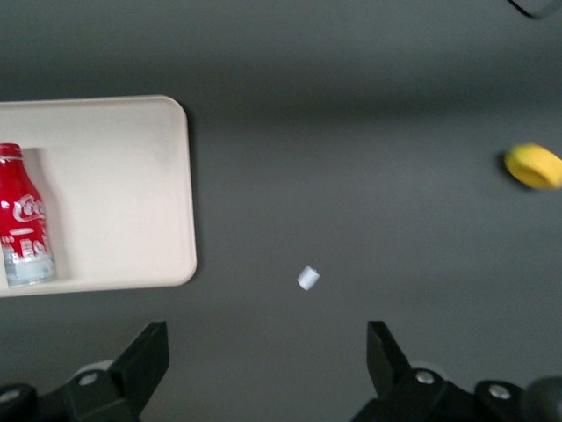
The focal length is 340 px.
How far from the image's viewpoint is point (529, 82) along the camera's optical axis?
0.523 metres

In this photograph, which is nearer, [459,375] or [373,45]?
[373,45]

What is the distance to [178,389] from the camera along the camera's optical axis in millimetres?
509

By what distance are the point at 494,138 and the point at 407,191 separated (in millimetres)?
162

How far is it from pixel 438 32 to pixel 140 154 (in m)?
0.482

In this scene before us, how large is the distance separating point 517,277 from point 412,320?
0.609 ft

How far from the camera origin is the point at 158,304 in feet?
1.640

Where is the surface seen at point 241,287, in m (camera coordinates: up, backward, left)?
(-0.114, -0.507, 0.065)

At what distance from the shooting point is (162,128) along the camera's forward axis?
0.486 metres

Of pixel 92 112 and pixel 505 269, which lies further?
pixel 505 269

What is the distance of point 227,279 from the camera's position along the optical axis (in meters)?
0.505

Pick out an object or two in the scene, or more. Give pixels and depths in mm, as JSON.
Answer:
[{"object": "bottle", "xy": [21, 227], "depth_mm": 442}, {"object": "tray", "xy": [132, 185], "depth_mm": 488}]

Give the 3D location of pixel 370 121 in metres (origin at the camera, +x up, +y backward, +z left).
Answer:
(0.135, -0.508, -0.128)

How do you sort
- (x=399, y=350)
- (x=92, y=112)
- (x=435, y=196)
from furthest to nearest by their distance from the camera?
(x=435, y=196) > (x=92, y=112) > (x=399, y=350)

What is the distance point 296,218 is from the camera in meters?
0.507

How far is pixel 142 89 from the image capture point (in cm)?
48.2

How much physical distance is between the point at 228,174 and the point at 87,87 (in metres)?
0.234

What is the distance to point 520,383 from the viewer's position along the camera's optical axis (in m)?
0.548
